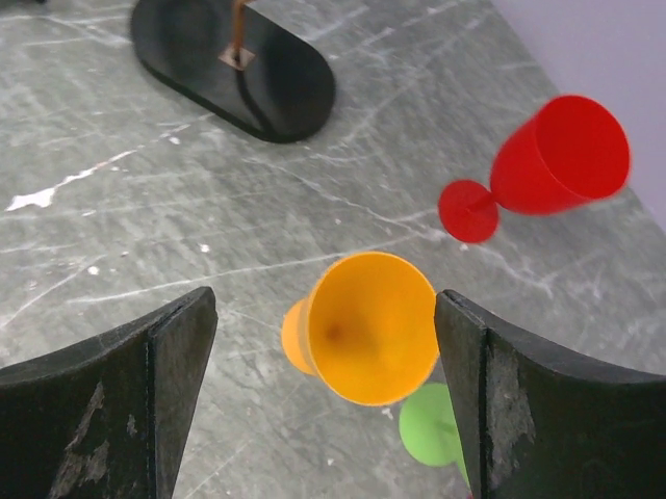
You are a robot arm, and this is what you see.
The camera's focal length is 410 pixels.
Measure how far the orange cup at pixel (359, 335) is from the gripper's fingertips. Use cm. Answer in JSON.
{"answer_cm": 18}
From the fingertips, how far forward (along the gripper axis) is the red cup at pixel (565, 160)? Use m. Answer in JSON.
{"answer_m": 0.20}
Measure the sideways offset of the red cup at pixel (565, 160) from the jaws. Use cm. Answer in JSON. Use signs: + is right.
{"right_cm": 19}
